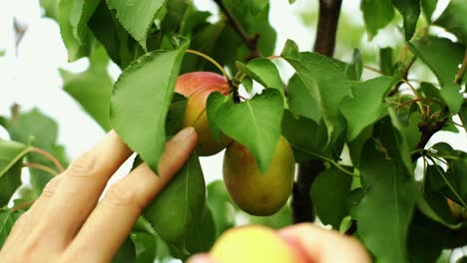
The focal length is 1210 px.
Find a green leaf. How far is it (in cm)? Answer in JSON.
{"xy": [146, 102], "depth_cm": 68.9}
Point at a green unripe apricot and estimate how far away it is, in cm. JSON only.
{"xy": [256, 182], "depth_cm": 77.2}
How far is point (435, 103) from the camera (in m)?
0.77
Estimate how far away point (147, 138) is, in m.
0.68
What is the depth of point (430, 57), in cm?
81.2
